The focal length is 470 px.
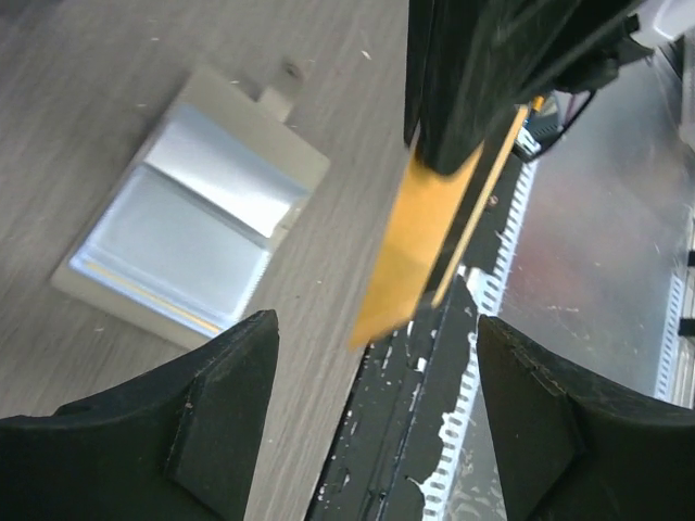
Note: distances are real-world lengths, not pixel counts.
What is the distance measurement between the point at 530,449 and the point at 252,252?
24.4 centimetres

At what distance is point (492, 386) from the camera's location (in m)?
0.12

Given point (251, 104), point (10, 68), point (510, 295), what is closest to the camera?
point (10, 68)

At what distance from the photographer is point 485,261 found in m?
0.45

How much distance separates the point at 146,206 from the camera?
0.28 metres

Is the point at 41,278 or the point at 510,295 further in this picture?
the point at 510,295

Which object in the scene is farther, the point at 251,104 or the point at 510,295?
the point at 510,295

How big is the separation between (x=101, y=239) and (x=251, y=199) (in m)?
0.09

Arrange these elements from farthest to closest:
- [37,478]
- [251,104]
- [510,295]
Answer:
[510,295]
[251,104]
[37,478]

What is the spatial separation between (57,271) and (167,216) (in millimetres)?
64

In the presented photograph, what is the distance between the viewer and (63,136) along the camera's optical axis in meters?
0.28

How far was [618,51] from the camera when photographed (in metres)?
0.34

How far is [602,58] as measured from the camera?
0.35 metres

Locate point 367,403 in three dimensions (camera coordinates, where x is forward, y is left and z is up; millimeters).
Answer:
(367, -17, -112)

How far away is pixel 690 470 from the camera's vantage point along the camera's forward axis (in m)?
0.05

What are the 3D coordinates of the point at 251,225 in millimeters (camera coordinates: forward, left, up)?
(320, 63, 24)

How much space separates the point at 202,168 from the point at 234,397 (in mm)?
220

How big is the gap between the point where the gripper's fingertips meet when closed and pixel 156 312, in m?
0.18

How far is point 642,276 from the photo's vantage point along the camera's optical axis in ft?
2.01

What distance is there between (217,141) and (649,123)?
65.1 centimetres

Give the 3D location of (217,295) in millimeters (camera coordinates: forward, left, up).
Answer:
(298, 80, -22)

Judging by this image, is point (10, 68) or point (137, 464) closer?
point (137, 464)

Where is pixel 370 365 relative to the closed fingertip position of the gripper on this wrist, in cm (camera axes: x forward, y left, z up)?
(22.2, -1.1, -6.4)

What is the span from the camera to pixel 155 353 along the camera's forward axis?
0.29 meters

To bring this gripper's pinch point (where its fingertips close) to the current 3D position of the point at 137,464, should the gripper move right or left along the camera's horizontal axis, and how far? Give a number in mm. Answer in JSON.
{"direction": "left", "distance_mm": 37}

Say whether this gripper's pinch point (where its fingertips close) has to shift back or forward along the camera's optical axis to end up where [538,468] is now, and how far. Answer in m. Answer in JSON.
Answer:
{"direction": "back", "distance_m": 0.060}

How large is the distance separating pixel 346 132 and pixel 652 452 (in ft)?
1.15
